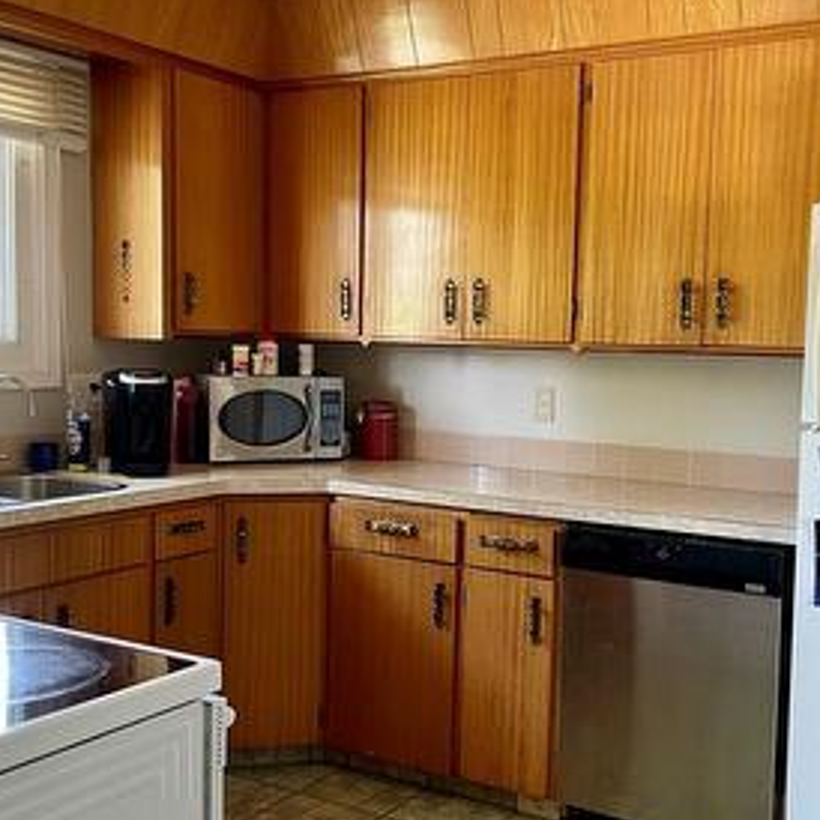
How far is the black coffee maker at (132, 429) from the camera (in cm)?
328.7
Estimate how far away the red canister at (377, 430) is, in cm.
376.0
